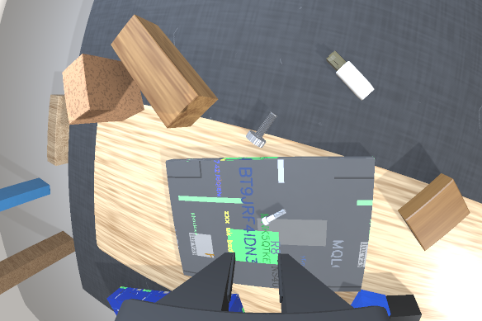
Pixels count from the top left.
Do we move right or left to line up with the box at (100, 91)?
left

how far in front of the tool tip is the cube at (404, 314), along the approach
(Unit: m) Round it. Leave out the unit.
0.02

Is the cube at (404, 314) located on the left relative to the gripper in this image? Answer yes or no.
No

